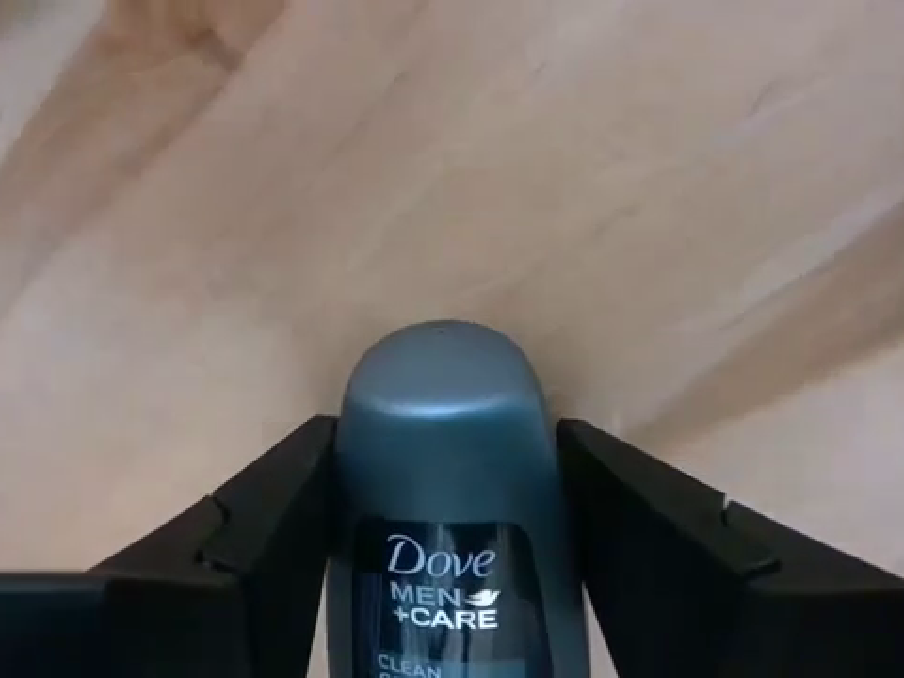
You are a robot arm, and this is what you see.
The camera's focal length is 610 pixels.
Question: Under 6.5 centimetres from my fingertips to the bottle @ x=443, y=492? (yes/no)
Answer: Yes

